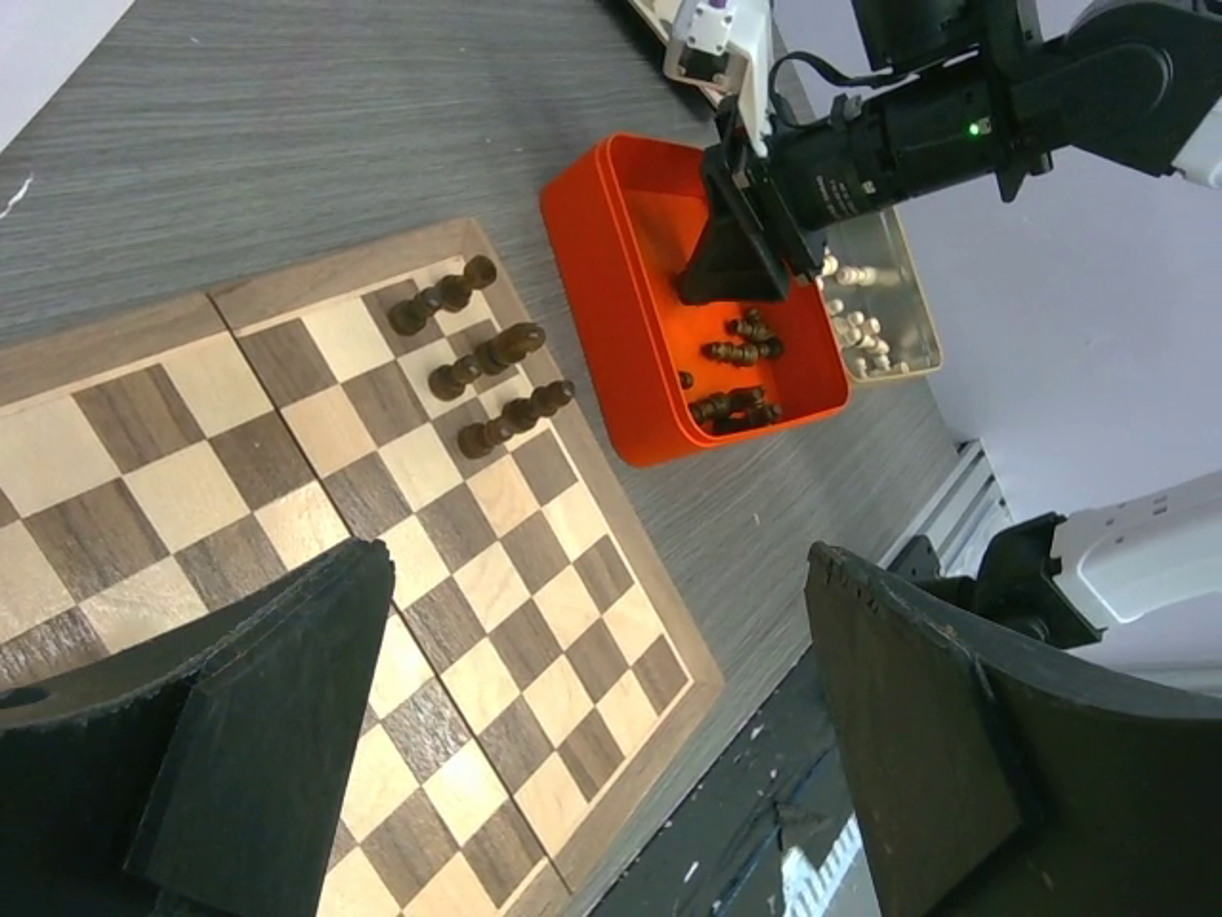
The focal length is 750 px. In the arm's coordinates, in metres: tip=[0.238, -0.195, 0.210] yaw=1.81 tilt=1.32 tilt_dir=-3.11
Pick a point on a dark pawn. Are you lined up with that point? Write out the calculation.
Dark pawn: pixel (447, 381)
Spot straight below the gripper: (296, 642)
Error right in the image ≈ 0.044 m
Error up in the image ≈ 0.115 m
Image right, in the arm's axes = (cos(yaw), sin(yaw)) = (cos(1.81), sin(1.81)) = (-0.237, 0.972)
Image up, in the arm's axes = (-sin(yaw), cos(yaw)) = (-0.972, -0.237)
Move = error right × image right + error up × image up = 0.044 × (-0.237, 0.972) + 0.115 × (-0.972, -0.237) = (-0.122, 0.016) m
Goal = tip + move = (0.238, -0.195) + (-0.122, 0.016) = (0.116, -0.179) m
Distance to move = √((-0.122)² + 0.016²) = 0.123 m
Lined up (within 0.02 m)? 0.123 ≥ 0.02, so no
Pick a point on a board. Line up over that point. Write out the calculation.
Board: pixel (197, 440)
Spot straight below the gripper: (296, 642)
Error right in the image ≈ -0.046 m
Error up in the image ≈ 0.066 m
Image right, in the arm's axes = (cos(yaw), sin(yaw)) = (cos(1.81), sin(1.81)) = (-0.237, 0.972)
Image up, in the arm's axes = (-sin(yaw), cos(yaw)) = (-0.972, -0.237)
Move = error right × image right + error up × image up = -0.046 × (-0.237, 0.972) + 0.066 × (-0.972, -0.237) = (-0.053, -0.060) m
Goal = tip + move = (0.238, -0.195) + (-0.053, -0.060) = (0.185, -0.255) m
Distance to move = √((-0.053)² + (-0.060)²) = 0.080 m
Already lined up (within 0.02 m)? 0.080 ≥ 0.02, so no
